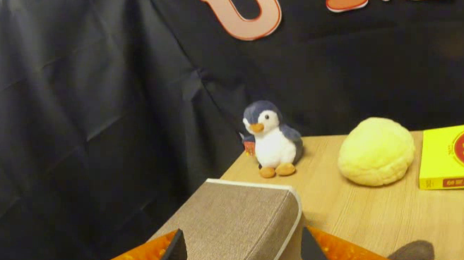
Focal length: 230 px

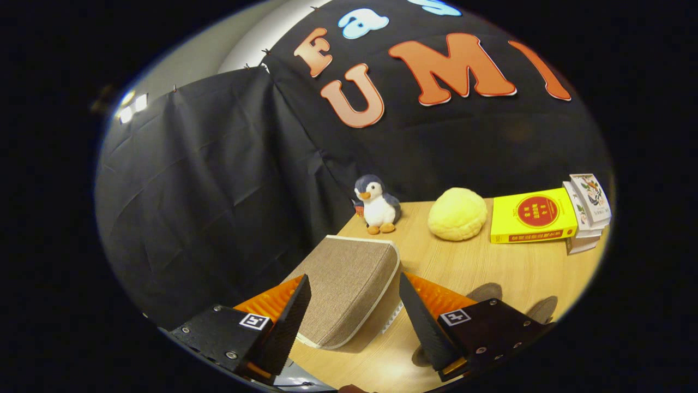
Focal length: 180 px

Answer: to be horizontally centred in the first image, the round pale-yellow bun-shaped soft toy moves left.
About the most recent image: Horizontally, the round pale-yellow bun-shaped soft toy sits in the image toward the right.
